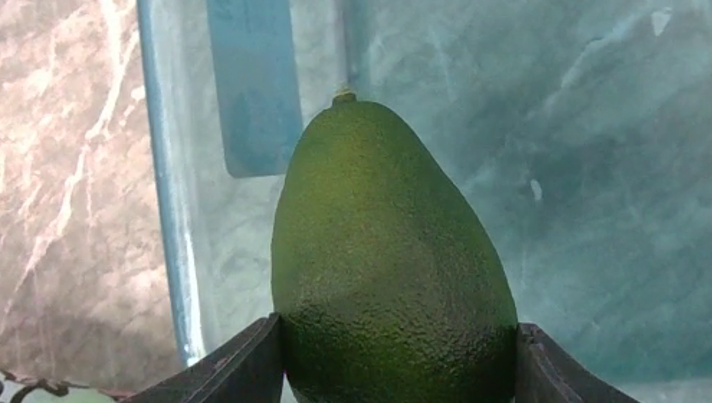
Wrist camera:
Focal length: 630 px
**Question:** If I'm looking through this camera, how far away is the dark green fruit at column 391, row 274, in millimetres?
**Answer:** It's about 129 mm away.

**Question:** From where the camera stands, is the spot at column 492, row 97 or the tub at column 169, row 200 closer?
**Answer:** That's the tub at column 169, row 200.

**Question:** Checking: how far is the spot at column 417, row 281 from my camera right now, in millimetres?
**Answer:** The depth is 128 mm.

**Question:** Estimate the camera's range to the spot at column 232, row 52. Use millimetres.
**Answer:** It's roughly 203 mm from the lens.

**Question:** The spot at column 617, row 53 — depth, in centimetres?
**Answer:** 22.3 cm, roughly.

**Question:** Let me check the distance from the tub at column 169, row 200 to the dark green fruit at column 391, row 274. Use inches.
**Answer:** I'd say 3.4 in.

